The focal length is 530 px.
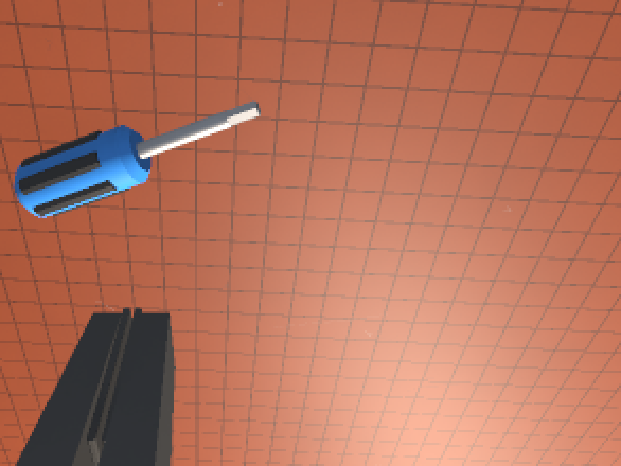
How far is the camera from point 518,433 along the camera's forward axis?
11.83 inches

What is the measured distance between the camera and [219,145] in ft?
0.578

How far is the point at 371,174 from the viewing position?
0.620ft

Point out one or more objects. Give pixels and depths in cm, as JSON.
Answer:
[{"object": "screwdriver", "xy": [107, 164], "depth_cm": 15.5}]

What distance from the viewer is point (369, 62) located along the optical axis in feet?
0.532

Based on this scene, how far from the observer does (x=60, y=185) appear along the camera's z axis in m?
0.158

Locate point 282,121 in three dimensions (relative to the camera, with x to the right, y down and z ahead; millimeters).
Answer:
(-10, -37, 173)

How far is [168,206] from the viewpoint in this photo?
0.191 meters

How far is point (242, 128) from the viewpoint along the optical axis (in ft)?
0.567

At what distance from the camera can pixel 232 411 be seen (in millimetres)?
275

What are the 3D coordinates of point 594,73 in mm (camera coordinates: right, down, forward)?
(87, -50, 171)
